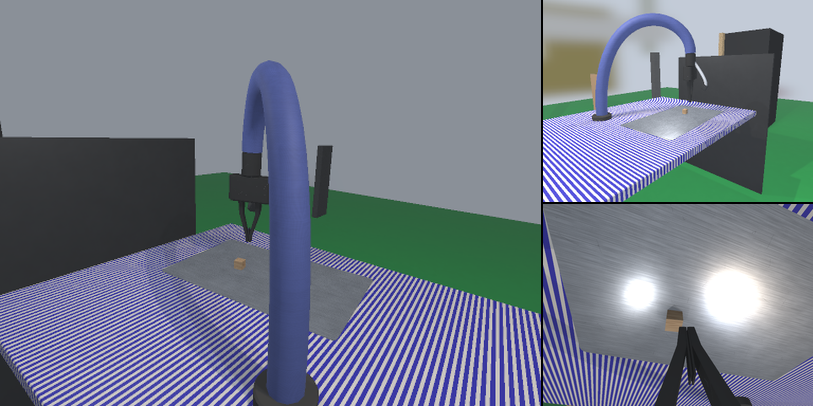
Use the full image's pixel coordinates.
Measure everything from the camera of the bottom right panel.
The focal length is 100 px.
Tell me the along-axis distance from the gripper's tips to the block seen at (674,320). 43 millimetres
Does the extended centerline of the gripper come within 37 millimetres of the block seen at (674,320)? Yes
